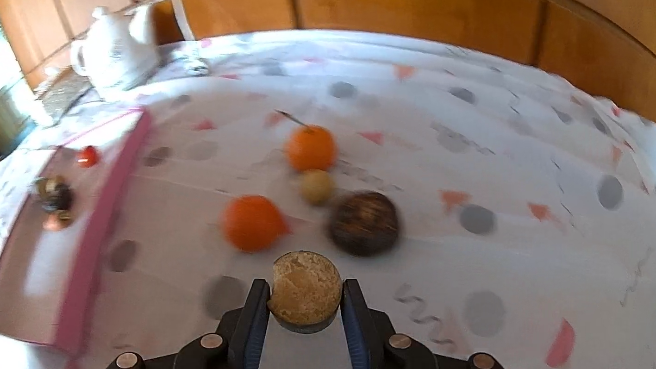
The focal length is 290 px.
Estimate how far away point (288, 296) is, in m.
0.109
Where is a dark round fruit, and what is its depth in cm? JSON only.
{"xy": [364, 224], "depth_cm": 16.6}
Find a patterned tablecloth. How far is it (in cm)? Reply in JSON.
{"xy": [473, 129], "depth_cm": 24.1}
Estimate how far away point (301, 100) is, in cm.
29.6
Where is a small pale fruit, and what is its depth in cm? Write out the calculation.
Location: (318, 187)
Endpoints: (299, 188), (335, 188)
Span in the image = 335 - 299 = 36 px
Actual span ≈ 2.6 cm
Depth = focal length * actual span / span in the image = 290 * 2.6 / 36 = 20.9 cm
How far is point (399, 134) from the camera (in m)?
0.248
